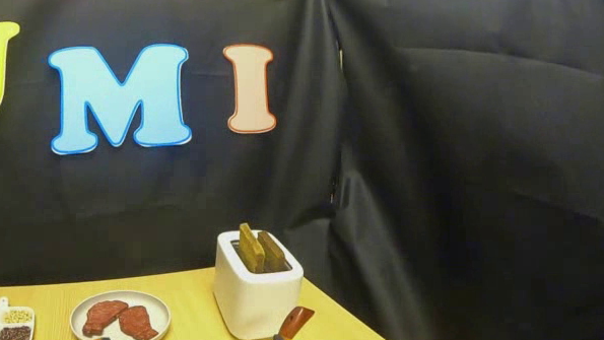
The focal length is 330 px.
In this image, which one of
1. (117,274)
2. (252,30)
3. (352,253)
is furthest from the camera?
(352,253)

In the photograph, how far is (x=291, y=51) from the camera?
1101 mm

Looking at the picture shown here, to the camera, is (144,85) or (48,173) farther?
(144,85)

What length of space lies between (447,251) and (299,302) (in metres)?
0.529

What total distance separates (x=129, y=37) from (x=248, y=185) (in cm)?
60.8

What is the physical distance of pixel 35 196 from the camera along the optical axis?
0.565 m

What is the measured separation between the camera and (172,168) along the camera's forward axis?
0.815 metres

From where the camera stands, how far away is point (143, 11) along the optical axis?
2.336 feet

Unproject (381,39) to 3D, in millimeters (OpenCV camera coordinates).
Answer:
(321, -524, 1058)

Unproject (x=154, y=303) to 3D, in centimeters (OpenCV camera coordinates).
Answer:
(-28.7, 31.3, 55.8)

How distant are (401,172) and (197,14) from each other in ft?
2.739

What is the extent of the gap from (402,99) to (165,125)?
2.467 ft

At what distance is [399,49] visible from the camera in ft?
3.309

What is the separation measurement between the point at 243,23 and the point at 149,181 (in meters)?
0.639

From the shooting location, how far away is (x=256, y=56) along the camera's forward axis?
983 mm

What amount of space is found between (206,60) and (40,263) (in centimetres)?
78.4

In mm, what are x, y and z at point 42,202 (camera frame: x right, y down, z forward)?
(-600, 72, 577)

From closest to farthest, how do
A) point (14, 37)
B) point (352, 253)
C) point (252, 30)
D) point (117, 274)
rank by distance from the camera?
point (14, 37) < point (117, 274) < point (252, 30) < point (352, 253)

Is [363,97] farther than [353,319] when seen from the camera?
Yes

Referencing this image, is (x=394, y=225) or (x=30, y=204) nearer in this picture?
(x=30, y=204)

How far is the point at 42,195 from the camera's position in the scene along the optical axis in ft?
1.893

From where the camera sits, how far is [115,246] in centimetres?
71.5

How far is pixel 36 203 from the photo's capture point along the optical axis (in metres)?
0.567
